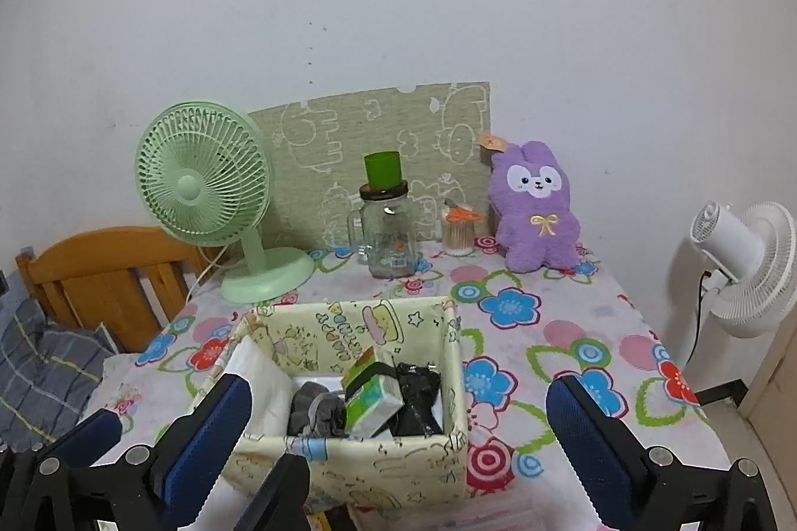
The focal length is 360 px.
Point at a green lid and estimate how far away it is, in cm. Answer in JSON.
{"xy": [382, 166], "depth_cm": 48.5}
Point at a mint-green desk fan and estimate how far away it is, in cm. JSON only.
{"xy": [203, 163], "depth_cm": 39.3}
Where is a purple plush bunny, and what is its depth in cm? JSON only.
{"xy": [529, 192], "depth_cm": 51.1}
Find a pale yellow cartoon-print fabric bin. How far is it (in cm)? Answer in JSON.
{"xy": [320, 338], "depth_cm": 33.4}
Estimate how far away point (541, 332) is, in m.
0.40
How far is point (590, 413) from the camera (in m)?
0.08
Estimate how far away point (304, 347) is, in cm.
34.1
